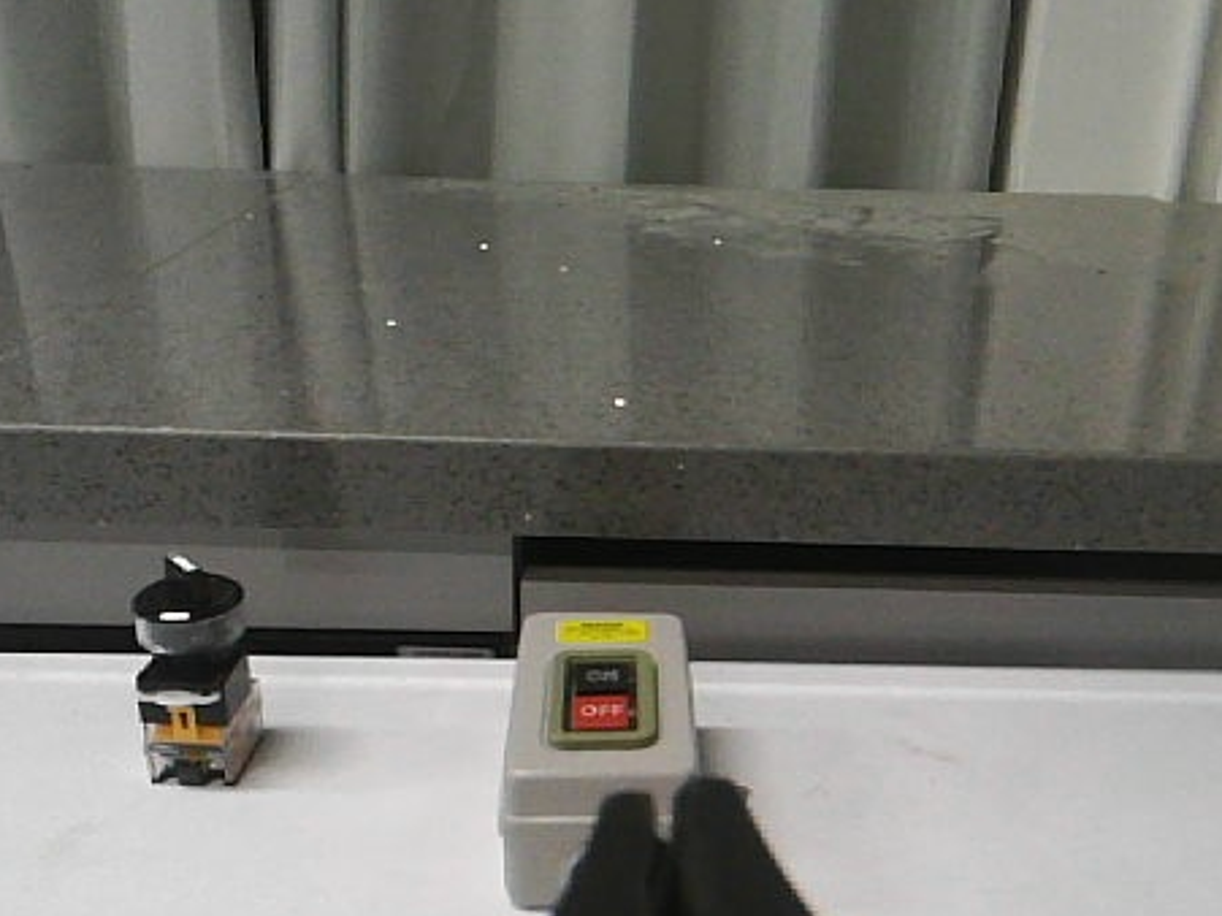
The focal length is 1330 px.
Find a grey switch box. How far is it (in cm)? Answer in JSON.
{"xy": [594, 746], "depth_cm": 39.5}
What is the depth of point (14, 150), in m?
1.071
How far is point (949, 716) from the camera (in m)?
0.510
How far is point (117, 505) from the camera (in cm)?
50.5
